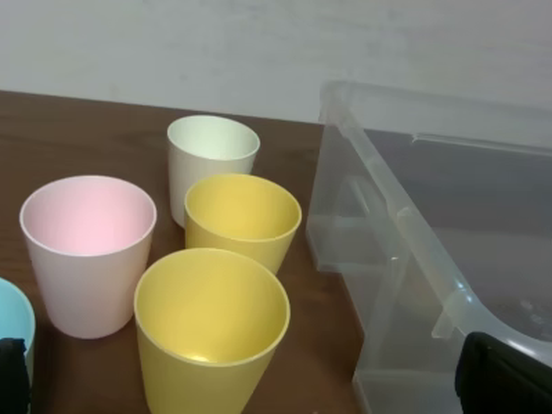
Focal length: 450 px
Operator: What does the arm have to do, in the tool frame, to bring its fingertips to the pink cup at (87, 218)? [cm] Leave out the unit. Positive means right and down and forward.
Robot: (-9.6, 6.8, 18.9)
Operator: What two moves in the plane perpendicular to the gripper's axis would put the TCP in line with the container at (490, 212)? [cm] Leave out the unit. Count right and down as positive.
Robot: (25.6, 13.5)
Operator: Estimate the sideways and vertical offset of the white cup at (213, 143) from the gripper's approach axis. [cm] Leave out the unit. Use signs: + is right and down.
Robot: (-1.8, 5.5)
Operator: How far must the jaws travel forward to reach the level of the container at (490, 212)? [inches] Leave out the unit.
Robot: 12.8
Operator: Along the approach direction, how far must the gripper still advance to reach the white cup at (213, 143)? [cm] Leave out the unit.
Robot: 30.1
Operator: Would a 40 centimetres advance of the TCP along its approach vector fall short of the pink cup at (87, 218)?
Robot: No.
